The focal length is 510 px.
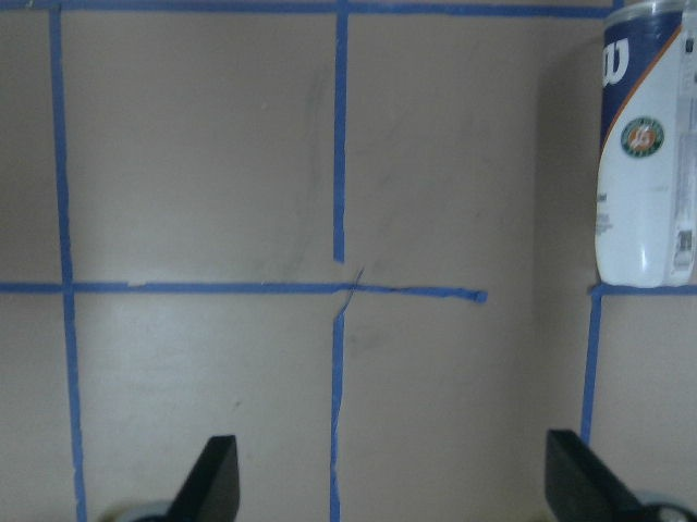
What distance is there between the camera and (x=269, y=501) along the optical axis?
47.7cm

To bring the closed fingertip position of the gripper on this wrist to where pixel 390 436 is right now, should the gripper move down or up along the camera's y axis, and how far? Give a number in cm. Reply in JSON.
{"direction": "down", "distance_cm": 10.5}

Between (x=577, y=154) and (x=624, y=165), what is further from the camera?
(x=577, y=154)

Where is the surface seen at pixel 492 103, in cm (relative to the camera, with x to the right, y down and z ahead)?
(12.4, -13.8, 43.9)

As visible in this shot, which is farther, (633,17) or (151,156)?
(151,156)

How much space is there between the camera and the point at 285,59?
0.432 metres

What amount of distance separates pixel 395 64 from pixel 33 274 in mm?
369

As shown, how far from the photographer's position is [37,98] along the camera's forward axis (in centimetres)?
43.1

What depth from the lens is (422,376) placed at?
18.35 inches

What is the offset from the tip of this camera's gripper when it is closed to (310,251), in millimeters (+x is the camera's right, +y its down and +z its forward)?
(-47, -68, 291)

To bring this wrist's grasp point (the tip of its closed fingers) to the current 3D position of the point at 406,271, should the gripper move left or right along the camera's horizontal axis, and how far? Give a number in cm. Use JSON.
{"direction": "right", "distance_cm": 3.9}

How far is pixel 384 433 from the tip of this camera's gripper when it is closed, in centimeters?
32.8

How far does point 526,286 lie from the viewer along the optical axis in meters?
0.459

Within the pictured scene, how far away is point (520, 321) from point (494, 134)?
0.170 metres

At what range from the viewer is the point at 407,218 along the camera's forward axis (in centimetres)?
44.9

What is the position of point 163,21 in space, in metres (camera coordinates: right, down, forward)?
(-0.157, -0.204, 0.426)

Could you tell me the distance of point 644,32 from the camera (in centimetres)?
37.5

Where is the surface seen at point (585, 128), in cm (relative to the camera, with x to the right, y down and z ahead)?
(20.7, -11.8, 44.5)

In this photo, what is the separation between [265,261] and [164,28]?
0.214 metres

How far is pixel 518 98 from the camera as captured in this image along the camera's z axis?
440mm

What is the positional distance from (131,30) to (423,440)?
44.6 centimetres

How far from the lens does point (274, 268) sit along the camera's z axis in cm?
45.2

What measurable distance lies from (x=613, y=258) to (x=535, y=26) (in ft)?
0.683

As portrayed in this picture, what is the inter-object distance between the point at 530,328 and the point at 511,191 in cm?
12.7
